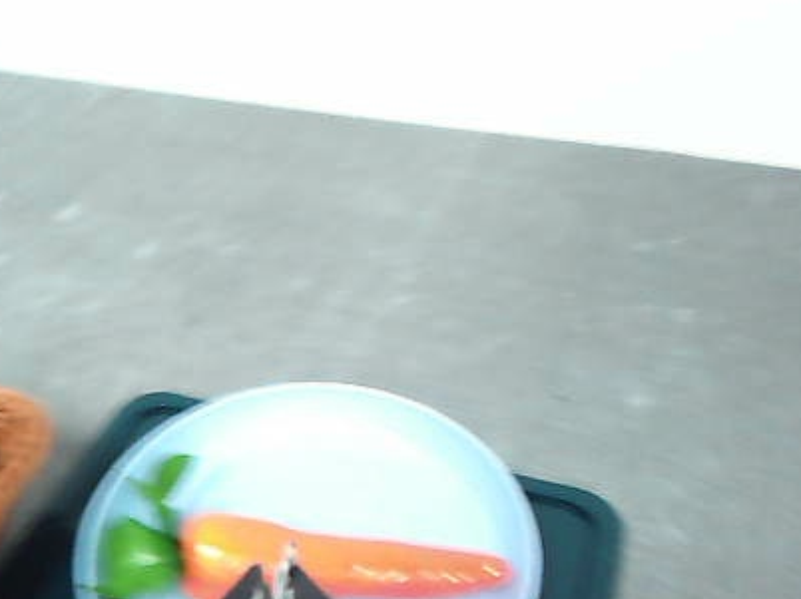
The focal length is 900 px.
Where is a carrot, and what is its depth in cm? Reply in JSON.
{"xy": [347, 558], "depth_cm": 38.3}
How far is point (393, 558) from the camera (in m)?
0.38
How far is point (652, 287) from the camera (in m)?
0.56
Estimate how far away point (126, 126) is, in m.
0.75
